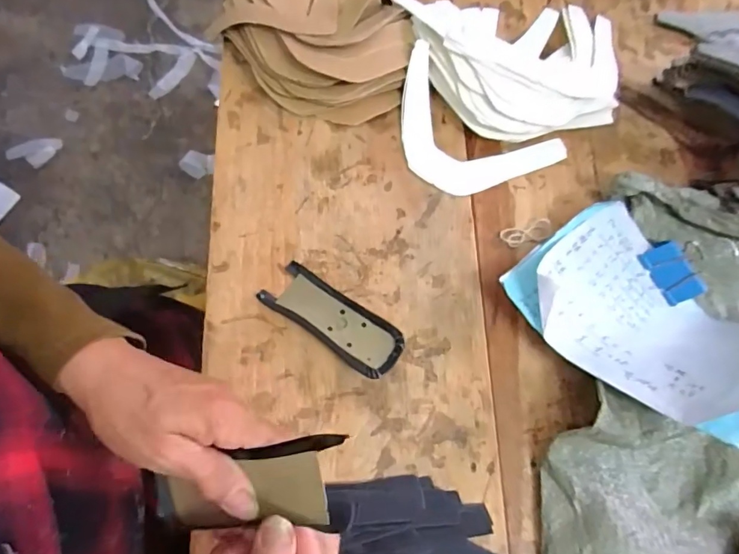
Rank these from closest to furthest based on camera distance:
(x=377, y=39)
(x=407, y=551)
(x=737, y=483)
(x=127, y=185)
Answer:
(x=407, y=551)
(x=737, y=483)
(x=377, y=39)
(x=127, y=185)

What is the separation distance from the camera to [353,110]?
0.455 meters

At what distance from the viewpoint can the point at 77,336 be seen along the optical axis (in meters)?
0.245

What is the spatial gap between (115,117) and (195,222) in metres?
0.378

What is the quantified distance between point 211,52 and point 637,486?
1387mm

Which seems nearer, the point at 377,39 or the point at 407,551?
the point at 407,551

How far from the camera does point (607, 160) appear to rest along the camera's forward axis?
0.485 metres

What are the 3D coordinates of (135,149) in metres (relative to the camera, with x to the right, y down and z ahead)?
(-0.607, -0.329, 1.192)

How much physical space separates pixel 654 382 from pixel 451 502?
17.4cm

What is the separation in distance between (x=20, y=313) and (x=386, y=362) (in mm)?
251

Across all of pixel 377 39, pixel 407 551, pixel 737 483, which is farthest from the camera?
pixel 377 39

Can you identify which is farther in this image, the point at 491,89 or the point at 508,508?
the point at 491,89

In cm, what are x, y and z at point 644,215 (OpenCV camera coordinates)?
(24.0, -5.4, 45.4)

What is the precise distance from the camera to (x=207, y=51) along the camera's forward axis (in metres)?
1.319

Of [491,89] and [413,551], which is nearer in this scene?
[413,551]

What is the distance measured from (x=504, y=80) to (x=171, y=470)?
42.1 cm

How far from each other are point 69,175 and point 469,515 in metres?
1.226

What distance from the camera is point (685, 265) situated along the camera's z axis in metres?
0.429

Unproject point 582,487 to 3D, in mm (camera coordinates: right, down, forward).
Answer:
(156, 157, 373)

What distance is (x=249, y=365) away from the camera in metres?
0.379

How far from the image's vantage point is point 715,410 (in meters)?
0.347

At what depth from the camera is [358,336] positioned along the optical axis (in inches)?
15.28

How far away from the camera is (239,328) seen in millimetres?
388
